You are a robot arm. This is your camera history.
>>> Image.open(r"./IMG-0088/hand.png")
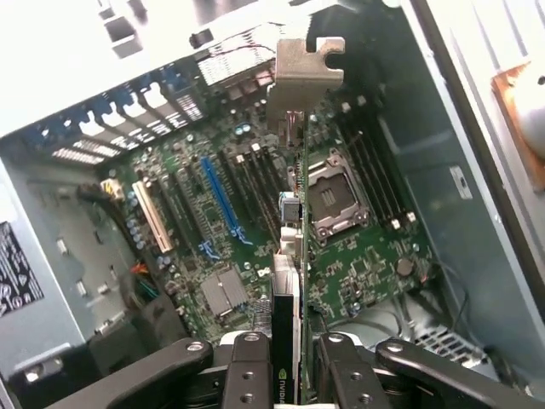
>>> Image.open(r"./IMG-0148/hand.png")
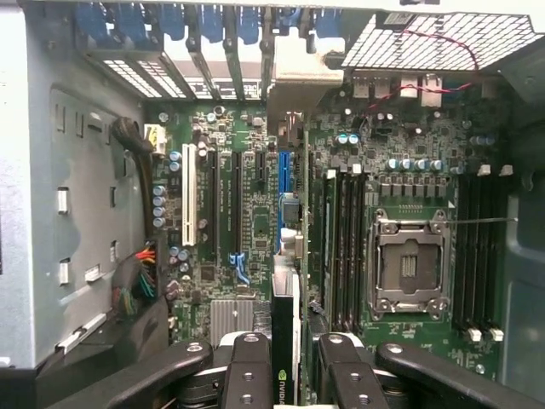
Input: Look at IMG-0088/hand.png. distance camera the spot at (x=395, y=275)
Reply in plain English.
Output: Somewhere near 0.406 m.
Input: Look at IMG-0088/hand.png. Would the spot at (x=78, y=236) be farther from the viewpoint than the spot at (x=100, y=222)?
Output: No
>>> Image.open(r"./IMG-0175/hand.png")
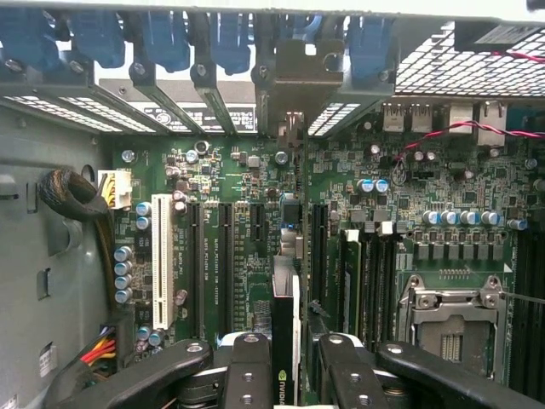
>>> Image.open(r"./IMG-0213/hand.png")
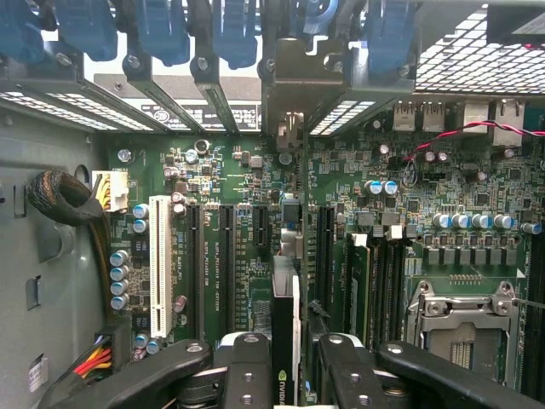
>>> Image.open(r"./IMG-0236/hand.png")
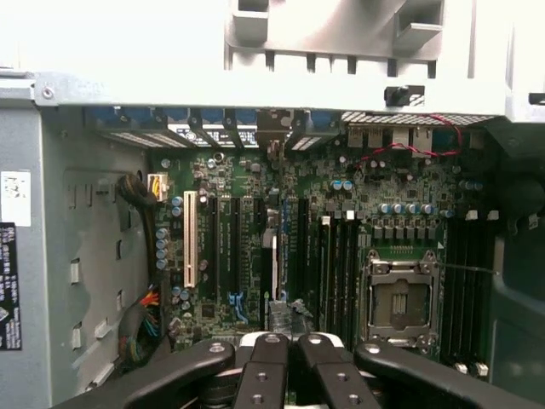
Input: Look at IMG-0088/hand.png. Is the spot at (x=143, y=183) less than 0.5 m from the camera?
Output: Yes
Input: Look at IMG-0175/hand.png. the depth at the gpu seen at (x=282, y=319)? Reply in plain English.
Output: Looks like 0.120 m.
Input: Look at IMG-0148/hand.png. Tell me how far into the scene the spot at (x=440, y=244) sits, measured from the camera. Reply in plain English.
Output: Maybe 0.301 m.
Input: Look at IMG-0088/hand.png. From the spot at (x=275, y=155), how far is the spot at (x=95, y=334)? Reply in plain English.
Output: I get 0.256 m.
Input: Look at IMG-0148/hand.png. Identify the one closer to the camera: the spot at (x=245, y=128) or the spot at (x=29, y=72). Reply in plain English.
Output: Should be the spot at (x=29, y=72).
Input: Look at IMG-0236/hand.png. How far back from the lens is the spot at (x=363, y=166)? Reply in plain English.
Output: It's about 0.308 m away.
